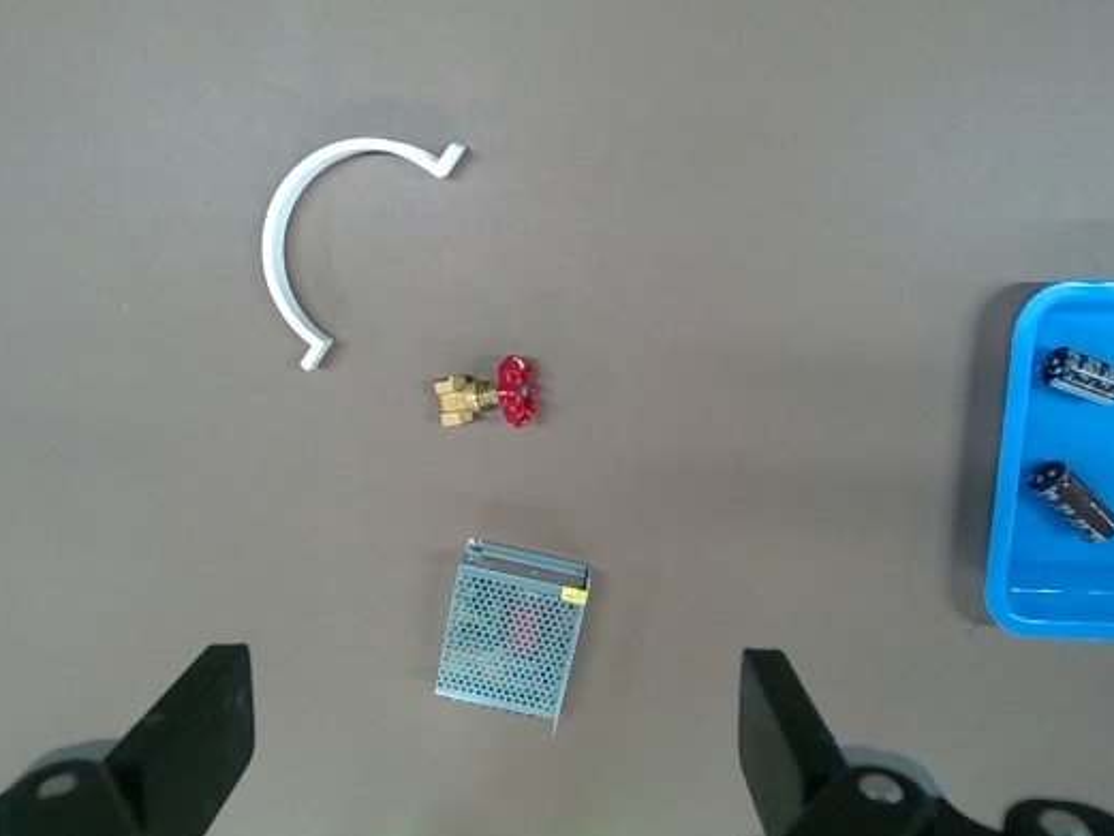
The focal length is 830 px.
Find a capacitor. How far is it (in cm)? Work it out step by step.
Pixel: (1057, 484)
Edges: (1038, 466), (1111, 535)
Apparent size = sqrt((1111 - 1038)^2 + (535 - 466)^2) = 100 px
Actual size: about 6.9 cm
Depth = focal length * actual size / apparent size = 830 * 6.9 / 100 = 57.3 cm
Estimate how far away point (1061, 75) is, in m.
0.575
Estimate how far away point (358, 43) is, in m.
0.596
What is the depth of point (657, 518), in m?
0.644
